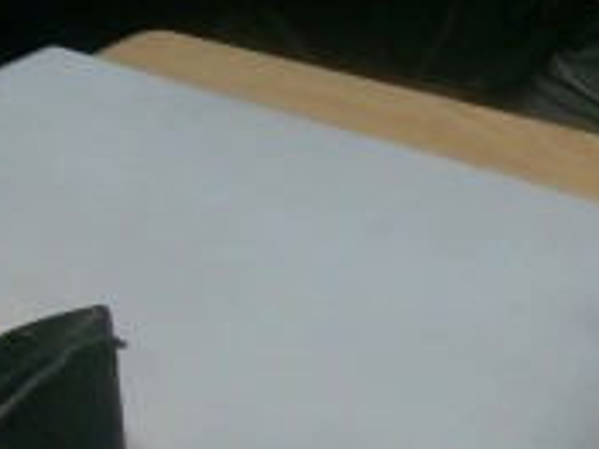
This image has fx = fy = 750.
dist the spot at (49,97) to the spot at (573,101)?
A) 920 mm B) 1465 mm
Answer: B)
Taking depth into account, what's the distance between the spot at (576,224) and the spot at (583,49)?
A) 981 mm B) 1787 mm C) 539 mm D) 3253 mm
Answer: B)
Range to the spot at (443,385)?
A) 1134 mm B) 574 mm C) 291 mm D) 2240 mm
Answer: C)
distance the spot at (8,416) and the spot at (443,385)
A) 243 mm B) 123 mm
Answer: A)
Let me know the depth of the spot at (573,101).
A) 820 mm B) 1758 mm C) 382 mm
Answer: B)
Quick one: the spot at (583,49) nearer the lens than the spot at (49,97)?
A) No B) Yes
Answer: A)
How far is the spot at (8,416) from where the picture was taken?
A) 428 mm B) 68 mm C) 232 mm D) 125 mm
Answer: B)
Does the spot at (494,125) appear closer to the camera than the spot at (576,224) in this picture?
A) Yes B) No
Answer: B)
